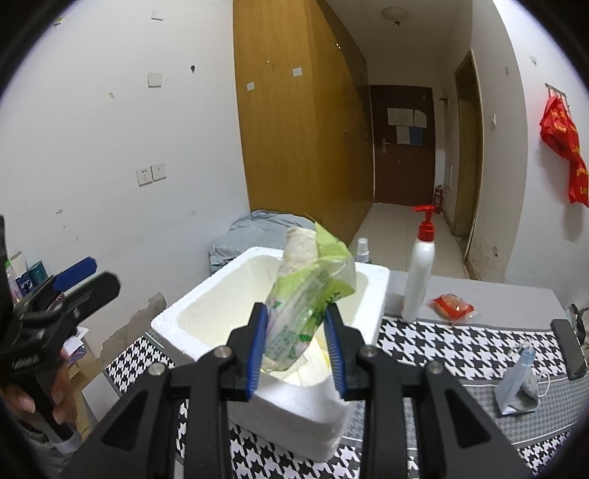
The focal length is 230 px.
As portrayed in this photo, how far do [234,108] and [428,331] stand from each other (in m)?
1.678

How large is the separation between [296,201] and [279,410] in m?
1.469

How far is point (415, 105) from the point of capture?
2.640 m

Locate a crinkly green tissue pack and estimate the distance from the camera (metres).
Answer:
(307, 299), 0.113 metres

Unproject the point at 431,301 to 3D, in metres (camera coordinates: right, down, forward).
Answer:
(0.273, 0.101, 0.385)

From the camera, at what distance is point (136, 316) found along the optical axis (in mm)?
927

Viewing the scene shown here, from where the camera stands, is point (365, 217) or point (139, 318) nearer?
point (139, 318)

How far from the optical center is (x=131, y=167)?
0.819m

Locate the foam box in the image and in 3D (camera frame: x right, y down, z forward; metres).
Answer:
[184,313], at (-0.105, 0.059, 0.190)

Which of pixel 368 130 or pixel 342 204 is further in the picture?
pixel 368 130

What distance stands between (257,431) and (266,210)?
1572mm

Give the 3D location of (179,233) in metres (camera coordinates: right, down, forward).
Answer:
(-0.657, -0.098, 1.160)

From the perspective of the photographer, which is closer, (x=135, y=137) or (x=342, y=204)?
(x=135, y=137)

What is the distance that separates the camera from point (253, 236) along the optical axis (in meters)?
1.371

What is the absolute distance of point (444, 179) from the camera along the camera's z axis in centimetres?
282.6

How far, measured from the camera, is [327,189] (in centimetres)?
152.2

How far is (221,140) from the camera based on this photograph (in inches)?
51.64

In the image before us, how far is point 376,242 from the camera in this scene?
235.8cm

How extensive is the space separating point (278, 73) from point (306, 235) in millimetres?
1526
